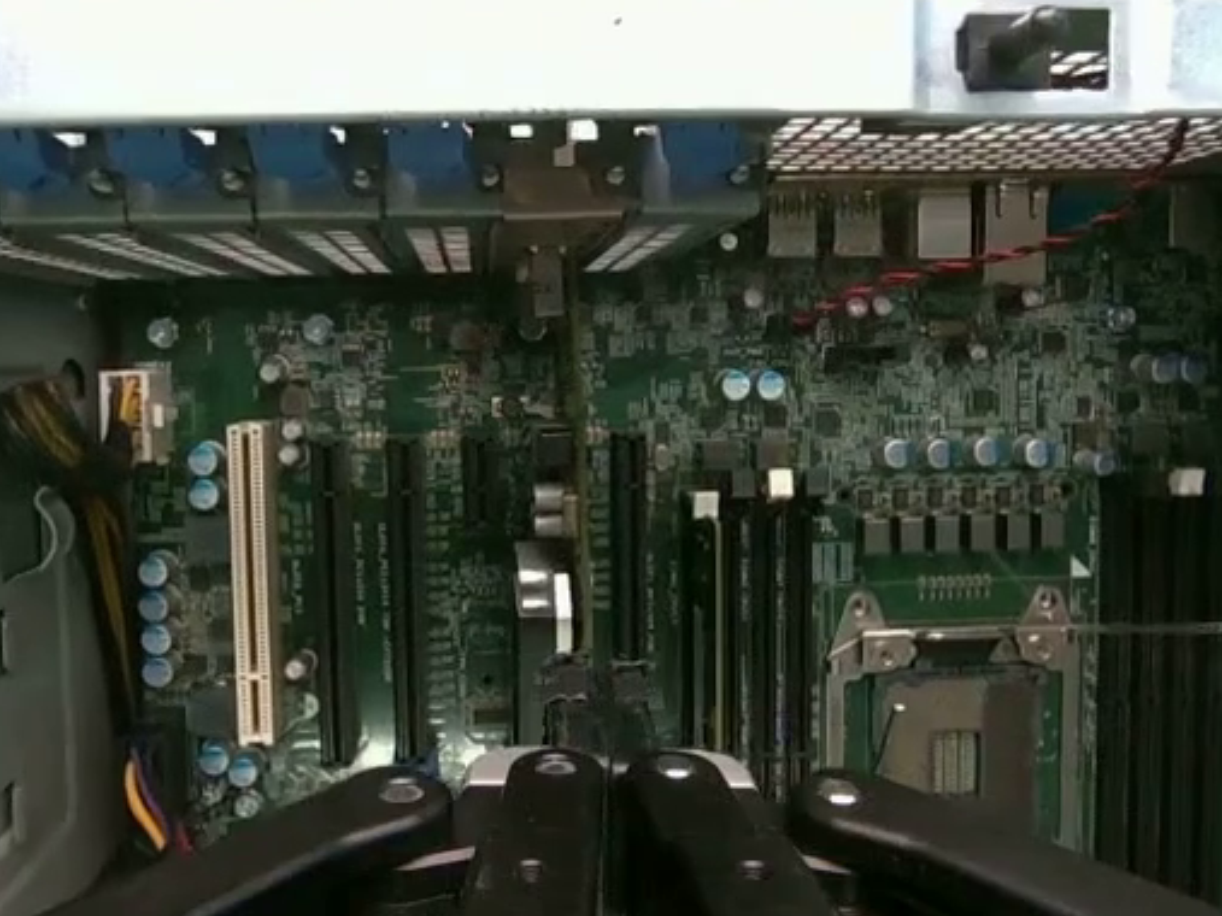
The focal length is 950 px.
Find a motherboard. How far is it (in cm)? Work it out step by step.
Pixel: (731, 500)
Endpoints: (136, 510), (1129, 518)
Size in pixels = √((1129 − 136)² + (518 − 510)²) = 993 px
Actual size ≈ 28.0 cm
Distance = focal length × actual size / size in pixels = 950 × 28.0 / 993 = 26.8 cm
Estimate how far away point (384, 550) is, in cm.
26.2
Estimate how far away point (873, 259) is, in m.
0.261
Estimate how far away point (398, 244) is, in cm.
18.9
